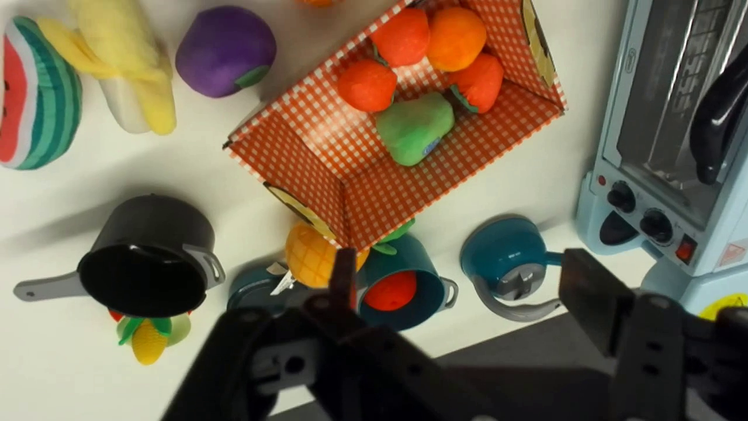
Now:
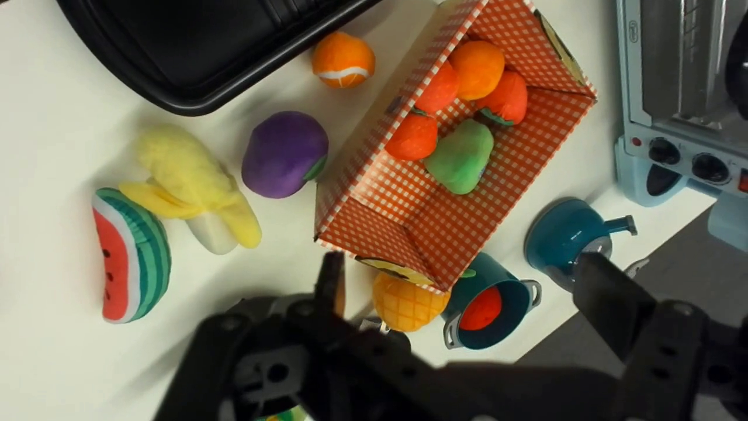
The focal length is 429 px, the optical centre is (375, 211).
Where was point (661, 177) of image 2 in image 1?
[618, 228]
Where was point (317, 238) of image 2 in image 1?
[226, 147]
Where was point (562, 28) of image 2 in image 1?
[562, 36]
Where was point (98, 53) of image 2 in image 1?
out of view
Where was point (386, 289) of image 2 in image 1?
[299, 236]
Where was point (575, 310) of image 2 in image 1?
[497, 333]
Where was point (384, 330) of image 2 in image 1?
[290, 279]
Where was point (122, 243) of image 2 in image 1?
[23, 79]
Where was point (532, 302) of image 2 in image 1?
[445, 302]
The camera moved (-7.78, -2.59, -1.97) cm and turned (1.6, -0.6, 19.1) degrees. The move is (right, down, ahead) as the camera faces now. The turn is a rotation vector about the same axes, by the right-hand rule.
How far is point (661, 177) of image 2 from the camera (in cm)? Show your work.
In image 1: (618, 228)
Lens distortion: small
Corrected for the turn = (618, 228) rotated by (-1.6, 0.6, -19.1) degrees = (618, 158)
Disparity in x = 618 - 661 = -43 px
Pixels from centre = 618 - 375 = 243 px
Depth = (focal length * move right - pixels from centre * move ahead) / disparity = (429 * (-7.78) - 243 * (-1.97)) / (-43) = (-3337.62 - (-478.71)) / (-43) = -2858.91 / (-43) = 66.5 cm
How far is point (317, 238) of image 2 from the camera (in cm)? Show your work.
In image 1: (226, 147)
Lens distortion: small
Corrected for the turn = (226, 147) rotated by (-1.6, 0.6, -19.1) degrees = (221, 210)
Disparity in x = 221 - 317 = -96 px
Pixels from centre = 221 - 375 = -154 px
Depth = (focal length * move right - pixels from centre * move ahead) / disparity = (429 * (-7.78) - (-154) * (-1.97)) / (-96) = (-3337.62 - 303.38) / (-96) = -3641 / (-96) = 37.9 cm
